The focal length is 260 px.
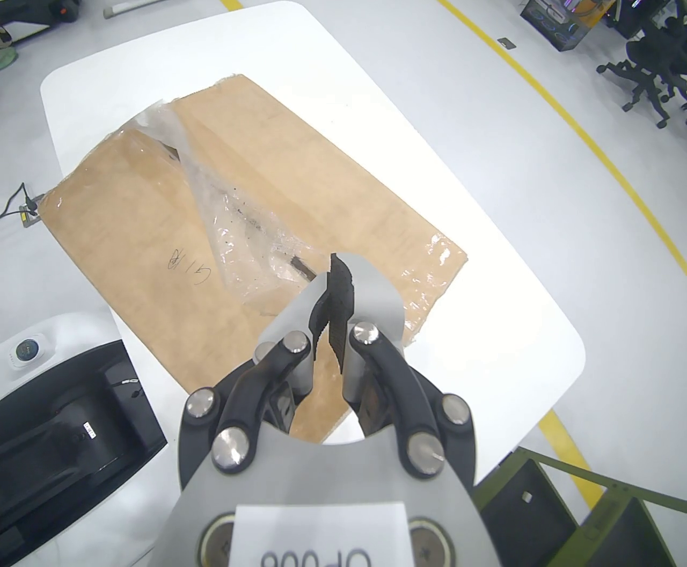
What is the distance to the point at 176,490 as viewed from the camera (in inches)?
20.73

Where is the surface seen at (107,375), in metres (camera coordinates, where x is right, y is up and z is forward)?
(-0.571, -0.248, 0.645)

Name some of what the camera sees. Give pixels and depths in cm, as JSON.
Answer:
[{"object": "tape", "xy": [216, 215], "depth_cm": 21.4}]

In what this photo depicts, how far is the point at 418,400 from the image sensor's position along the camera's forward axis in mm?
68

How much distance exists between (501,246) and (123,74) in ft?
2.52

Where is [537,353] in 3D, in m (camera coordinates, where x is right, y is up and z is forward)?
(0.335, -0.120, 0.388)

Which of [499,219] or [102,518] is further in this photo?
[499,219]

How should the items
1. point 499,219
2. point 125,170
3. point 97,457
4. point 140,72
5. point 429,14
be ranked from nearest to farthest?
point 125,170 < point 140,72 < point 97,457 < point 499,219 < point 429,14

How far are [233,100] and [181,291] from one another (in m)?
0.20

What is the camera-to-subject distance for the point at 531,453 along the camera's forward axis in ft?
2.60

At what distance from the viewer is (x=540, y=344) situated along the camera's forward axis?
1.289 ft

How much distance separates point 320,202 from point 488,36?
242.5 centimetres

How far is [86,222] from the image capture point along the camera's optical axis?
0.21m

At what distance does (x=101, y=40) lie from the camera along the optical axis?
4.075ft

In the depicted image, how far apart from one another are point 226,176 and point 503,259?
1.449ft

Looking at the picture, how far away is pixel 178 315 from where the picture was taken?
7.82 inches

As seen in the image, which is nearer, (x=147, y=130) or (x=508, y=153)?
(x=147, y=130)

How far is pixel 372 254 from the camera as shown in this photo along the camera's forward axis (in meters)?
0.23
